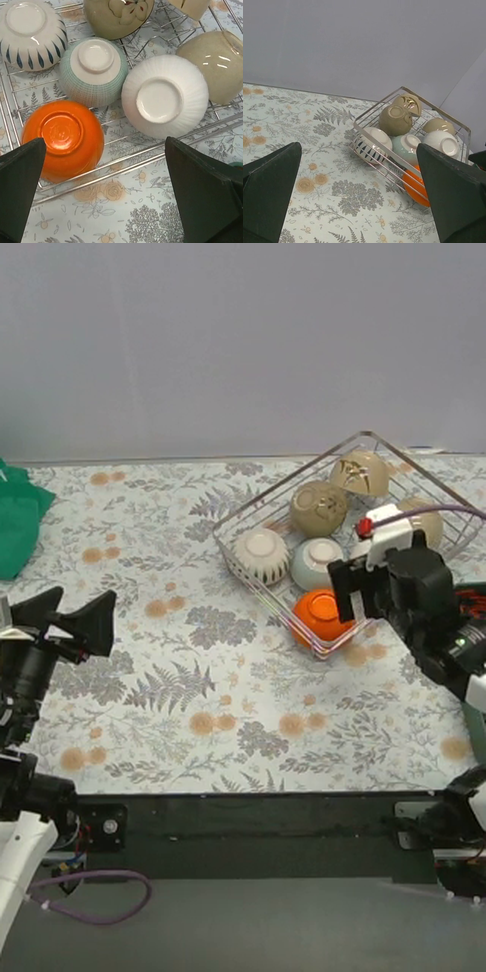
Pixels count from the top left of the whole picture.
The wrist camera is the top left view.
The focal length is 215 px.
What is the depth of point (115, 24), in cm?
30.4
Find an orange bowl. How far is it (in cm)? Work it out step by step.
Position in the image: (63, 137)
Edge pixels: (46, 104), (81, 173)
Size in pixels = √((81 - 46)² + (173 - 104)²) = 77 px
Physical size ≈ 9.9 cm
Distance = focal length · physical size / size in pixels = 215 · 9.9 / 77 = 27.6 cm
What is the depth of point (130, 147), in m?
0.347
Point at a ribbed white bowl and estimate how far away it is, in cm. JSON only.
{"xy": [165, 96], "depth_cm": 24.8}
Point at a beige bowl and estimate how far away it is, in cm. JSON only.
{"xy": [215, 63], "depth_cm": 27.9}
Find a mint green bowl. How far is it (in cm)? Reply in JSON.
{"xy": [94, 68], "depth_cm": 28.2}
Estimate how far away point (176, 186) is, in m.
0.126
